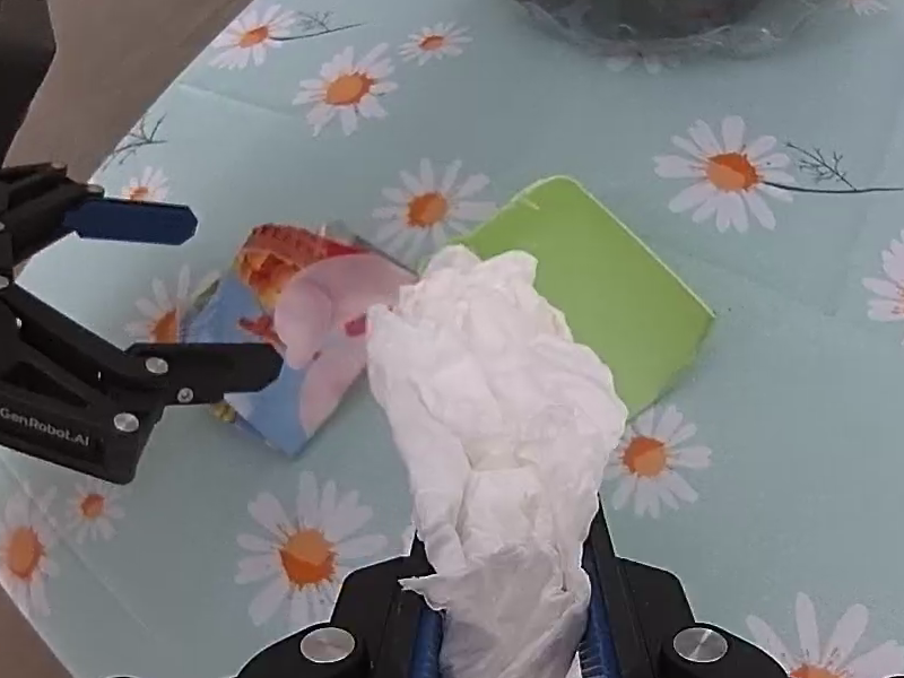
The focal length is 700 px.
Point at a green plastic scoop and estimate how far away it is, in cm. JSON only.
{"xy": [623, 306], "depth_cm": 23.7}
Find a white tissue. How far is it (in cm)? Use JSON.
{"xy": [503, 413], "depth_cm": 9.9}
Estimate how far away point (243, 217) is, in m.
0.324
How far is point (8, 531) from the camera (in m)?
0.274
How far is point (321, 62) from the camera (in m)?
0.367
